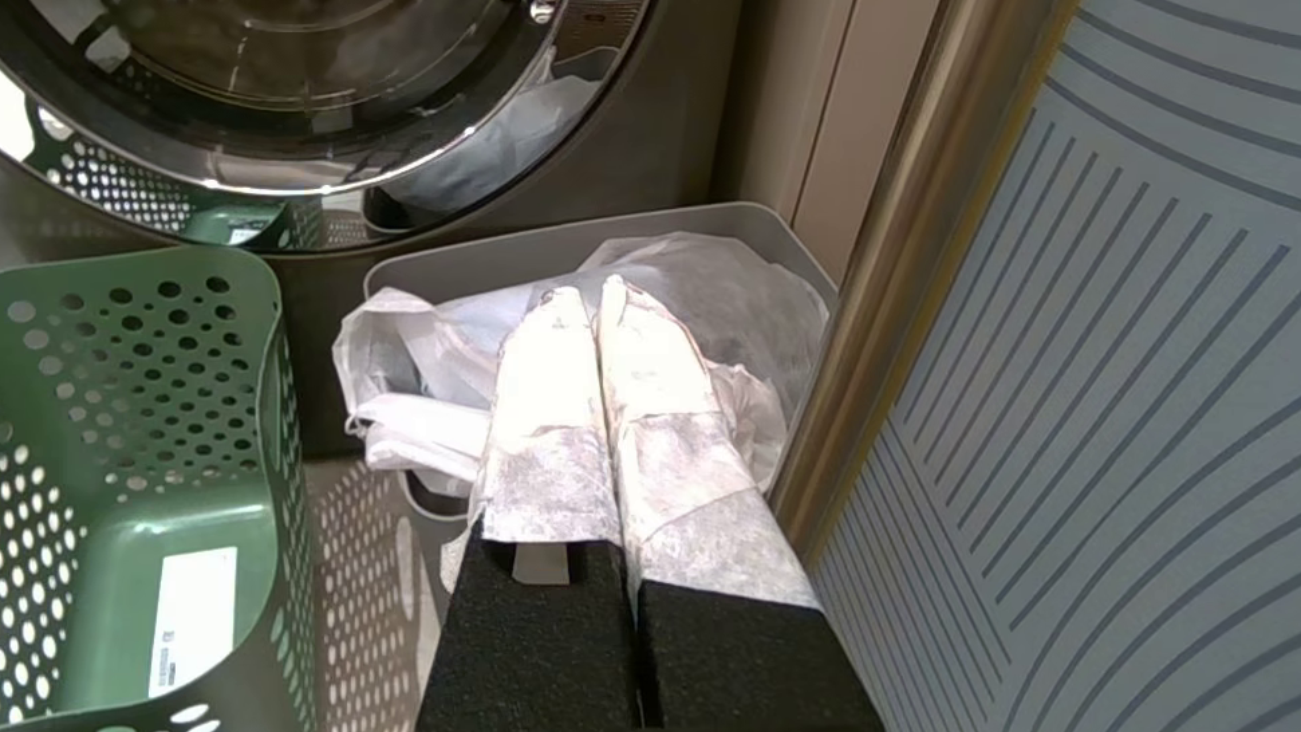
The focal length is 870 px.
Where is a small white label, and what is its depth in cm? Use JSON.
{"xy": [200, 575], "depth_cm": 82.6}
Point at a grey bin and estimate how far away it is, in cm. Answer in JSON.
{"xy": [444, 274], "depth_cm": 72.0}
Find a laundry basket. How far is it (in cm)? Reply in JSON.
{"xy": [44, 646], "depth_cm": 73.7}
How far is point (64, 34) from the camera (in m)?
0.573
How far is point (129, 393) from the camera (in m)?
0.777
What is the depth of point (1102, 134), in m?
0.270
